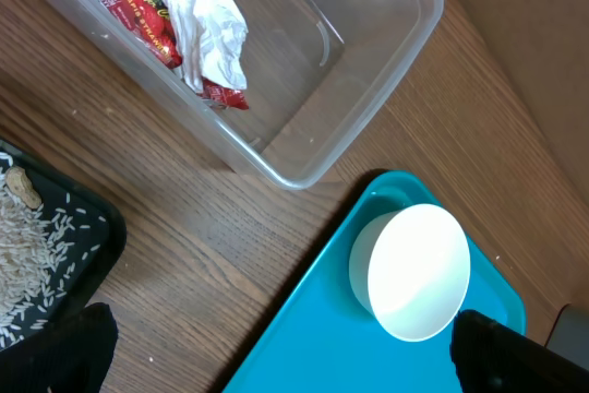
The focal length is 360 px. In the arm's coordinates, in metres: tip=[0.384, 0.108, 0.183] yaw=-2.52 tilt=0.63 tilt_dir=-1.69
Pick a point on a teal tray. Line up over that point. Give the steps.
Teal tray: pixel (323, 350)
Spot straight below the gripper: (172, 239)
Offset right in the picture: about 0.133 m
Offset up in the picture: about -0.109 m
Picture right, in the arm's axes = (cos(yaw), sin(yaw)) = (cos(-2.52), sin(-2.52)) = (-0.813, -0.582)
Picture up, in the arm's axes = (-sin(yaw), cos(yaw)) = (0.582, -0.813)
Move = offset right * picture right + offset up * picture up = 0.133 * (-0.813, -0.582) + (-0.109) * (0.582, -0.813) = (-0.172, 0.011) m
Target = tip + move = (0.384, 0.108) + (-0.172, 0.011) = (0.212, 0.119) m
Length of the move = sqrt((-0.172)^2 + 0.011^2) = 0.172 m
Lined up before the move (within 0.02 m)? 0.172 >= 0.02, so no
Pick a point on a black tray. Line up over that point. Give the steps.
Black tray: pixel (55, 186)
Spot straight below the gripper: (172, 239)
Offset right in the picture: about -0.075 m
Offset up in the picture: about 0.039 m
Picture right, in the arm's axes = (cos(yaw), sin(yaw)) = (cos(-2.52), sin(-2.52)) = (-0.813, -0.582)
Picture up, in the arm's axes = (-sin(yaw), cos(yaw)) = (0.582, -0.813)
Move = offset right * picture right + offset up * picture up = -0.075 * (-0.813, -0.582) + 0.039 * (0.582, -0.813) = (0.084, 0.012) m
Target = tip + move = (0.384, 0.108) + (0.084, 0.012) = (0.468, 0.120) m
Length of the move = sqrt(0.084^2 + 0.012^2) = 0.085 m
Lined up before the move (within 0.02 m)? 0.085 >= 0.02, so no
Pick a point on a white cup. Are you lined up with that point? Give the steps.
White cup: pixel (410, 252)
Spot straight below the gripper: (172, 239)
Offset right in the picture: about 0.219 m
Offset up in the picture: about -0.021 m
Picture right, in the arm's axes = (cos(yaw), sin(yaw)) = (cos(-2.52), sin(-2.52)) = (-0.813, -0.582)
Picture up, in the arm's axes = (-sin(yaw), cos(yaw)) = (0.582, -0.813)
Move = offset right * picture right + offset up * picture up = 0.219 * (-0.813, -0.582) + (-0.021) * (0.582, -0.813) = (-0.190, -0.110) m
Target = tip + move = (0.384, 0.108) + (-0.190, -0.110) = (0.194, -0.002) m
Length of the move = sqrt((-0.190)^2 + (-0.110)^2) = 0.220 m
Lined up (within 0.02 m)? 0.220 >= 0.02, so no
